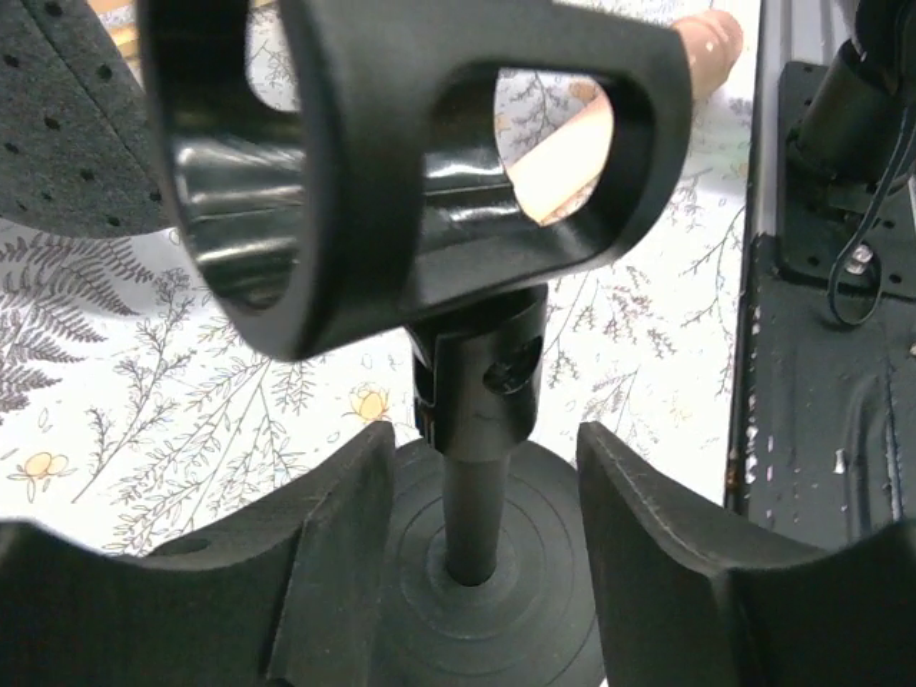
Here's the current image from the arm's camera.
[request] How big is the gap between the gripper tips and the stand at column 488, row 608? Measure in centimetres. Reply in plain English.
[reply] The stand at column 488, row 608 is 9.0 centimeters away.
